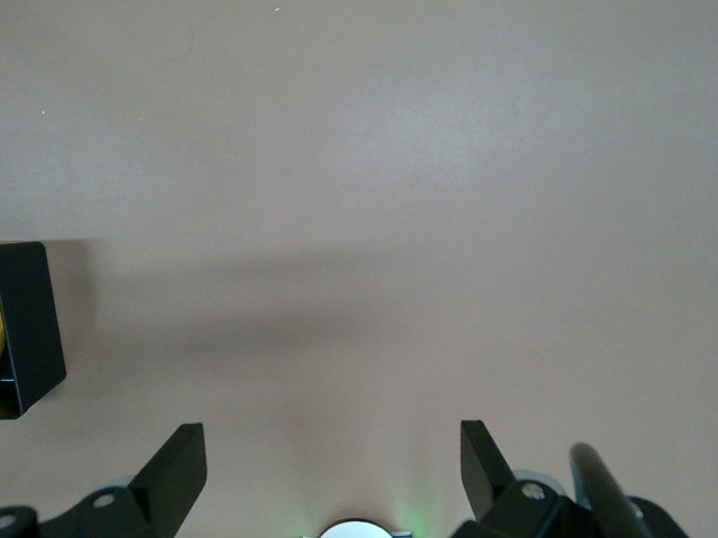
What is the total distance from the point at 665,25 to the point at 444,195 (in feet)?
1.16

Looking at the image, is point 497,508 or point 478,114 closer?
point 497,508

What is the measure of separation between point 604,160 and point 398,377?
1.400 ft

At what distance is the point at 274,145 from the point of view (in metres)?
0.60

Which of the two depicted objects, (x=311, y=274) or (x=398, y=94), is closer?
(x=398, y=94)

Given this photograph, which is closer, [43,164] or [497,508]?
[497,508]

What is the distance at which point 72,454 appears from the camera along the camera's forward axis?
713 mm

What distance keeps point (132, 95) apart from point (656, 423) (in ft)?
3.01

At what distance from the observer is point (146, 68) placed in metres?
0.59

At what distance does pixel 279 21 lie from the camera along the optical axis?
572mm

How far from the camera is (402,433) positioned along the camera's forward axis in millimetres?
687

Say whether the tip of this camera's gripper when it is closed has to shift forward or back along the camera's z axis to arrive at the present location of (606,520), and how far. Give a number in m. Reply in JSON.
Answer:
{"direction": "back", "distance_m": 0.067}

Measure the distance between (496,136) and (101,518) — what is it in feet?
1.98

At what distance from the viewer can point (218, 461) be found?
707 mm

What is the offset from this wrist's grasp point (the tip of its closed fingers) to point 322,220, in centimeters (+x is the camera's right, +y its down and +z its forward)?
(-4.6, -13.2, 46.0)

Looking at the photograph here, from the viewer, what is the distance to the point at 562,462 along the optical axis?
2.259 ft

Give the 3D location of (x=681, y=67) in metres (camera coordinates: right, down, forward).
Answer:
(0.421, -0.268, 0.567)

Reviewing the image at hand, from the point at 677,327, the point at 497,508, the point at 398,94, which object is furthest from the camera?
the point at 677,327

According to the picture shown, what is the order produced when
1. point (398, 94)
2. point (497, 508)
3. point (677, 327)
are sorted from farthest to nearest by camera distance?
1. point (677, 327)
2. point (398, 94)
3. point (497, 508)

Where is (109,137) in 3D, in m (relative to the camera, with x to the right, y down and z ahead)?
(-0.357, -0.189, 0.608)

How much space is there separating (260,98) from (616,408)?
701mm

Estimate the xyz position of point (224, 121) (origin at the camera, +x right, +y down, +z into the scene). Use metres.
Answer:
(-0.190, -0.207, 0.599)

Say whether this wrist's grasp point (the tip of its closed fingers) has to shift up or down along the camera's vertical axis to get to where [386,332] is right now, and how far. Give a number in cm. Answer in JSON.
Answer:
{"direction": "down", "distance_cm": 3.3}

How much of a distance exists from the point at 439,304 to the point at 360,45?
37.5 centimetres

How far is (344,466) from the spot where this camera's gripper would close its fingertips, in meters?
0.60

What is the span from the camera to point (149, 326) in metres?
0.66

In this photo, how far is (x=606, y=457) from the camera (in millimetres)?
684
